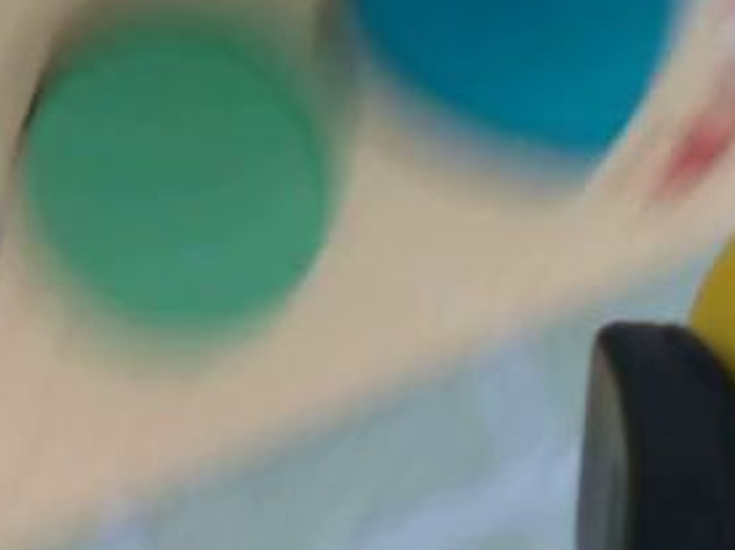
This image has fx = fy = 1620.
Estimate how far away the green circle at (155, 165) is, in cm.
18.8
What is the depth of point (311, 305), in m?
0.20
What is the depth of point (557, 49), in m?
0.20
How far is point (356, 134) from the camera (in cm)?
19.5
